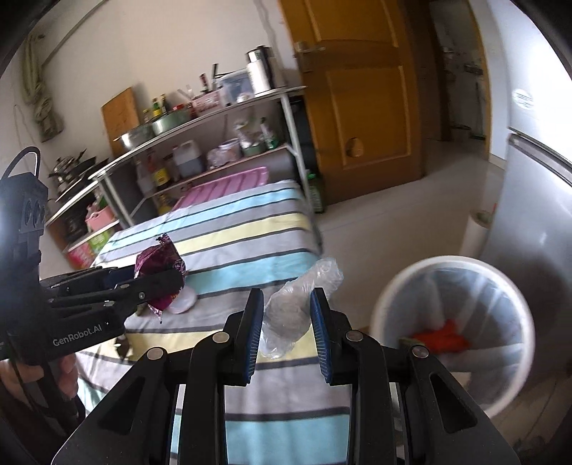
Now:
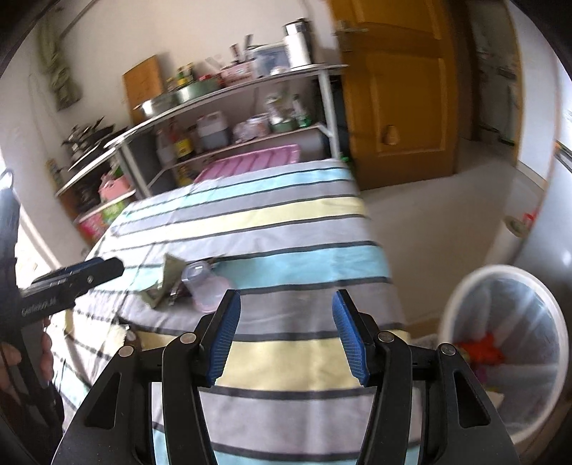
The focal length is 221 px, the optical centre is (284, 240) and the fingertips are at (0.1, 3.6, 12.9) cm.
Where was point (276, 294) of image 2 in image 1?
[226, 295]
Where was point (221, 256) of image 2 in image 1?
[188, 271]
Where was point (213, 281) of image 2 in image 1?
[183, 290]
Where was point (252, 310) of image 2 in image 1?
[209, 308]
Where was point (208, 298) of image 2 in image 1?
[179, 303]
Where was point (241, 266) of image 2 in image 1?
[202, 277]
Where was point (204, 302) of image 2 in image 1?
[176, 306]
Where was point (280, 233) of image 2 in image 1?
[233, 249]
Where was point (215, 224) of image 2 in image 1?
[185, 246]
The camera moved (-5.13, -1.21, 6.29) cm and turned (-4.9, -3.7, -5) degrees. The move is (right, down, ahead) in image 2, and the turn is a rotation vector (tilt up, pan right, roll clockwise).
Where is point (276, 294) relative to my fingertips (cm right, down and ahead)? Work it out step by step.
Match in image 1: (226, 295)
Lens distortion: too large to triangulate
Estimated depth ~ 21.0 cm
Right of the camera = (x - centre x) * depth / focal length = (276 - 284) * 21.0 / 221 = -0.8 cm
Down from the camera = (y - centre y) * depth / focal length = (294 - 240) * 21.0 / 221 = 5.1 cm
Offset = (right, down, depth) - fingertips = (-0.8, 5.1, 21.0) - (0.1, 3.6, 12.9) = (-0.9, 1.5, 8.1) cm
Would closing now pinch that exact spot? no
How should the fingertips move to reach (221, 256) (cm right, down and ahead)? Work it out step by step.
Match in image 1: (188, 271)
Lens distortion: too large to triangulate
Estimated depth ~ 26.9 cm
Right of the camera = (x - centre x) * depth / focal length = (221 - 284) * 26.9 / 221 = -7.7 cm
Down from the camera = (y - centre y) * depth / focal length = (256 - 240) * 26.9 / 221 = 1.9 cm
Offset = (right, down, depth) - fingertips = (-7.7, 1.9, 26.9) - (0.1, 3.6, 12.9) = (-7.8, -1.7, 14.0) cm
Would closing now pinch that exact spot? no
